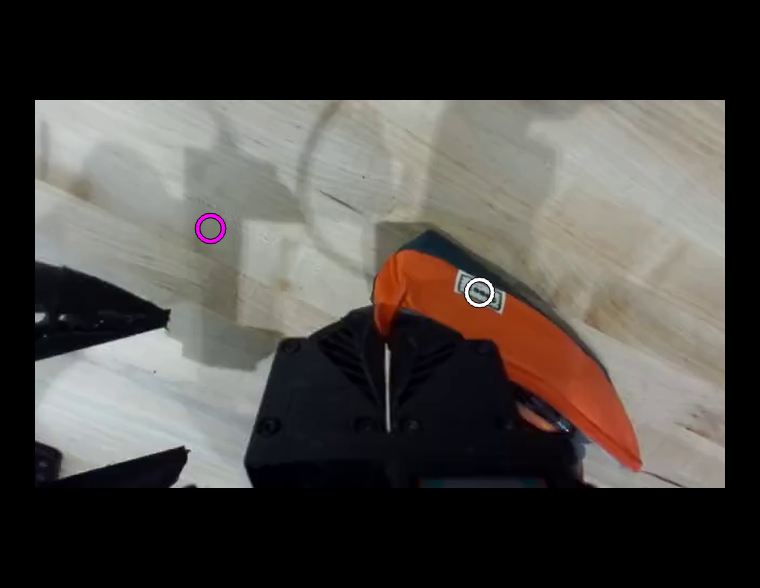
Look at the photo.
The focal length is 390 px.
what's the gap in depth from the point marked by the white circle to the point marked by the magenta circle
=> approx. 2.7 inches
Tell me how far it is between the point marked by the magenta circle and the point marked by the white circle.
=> approx. 8.4 inches
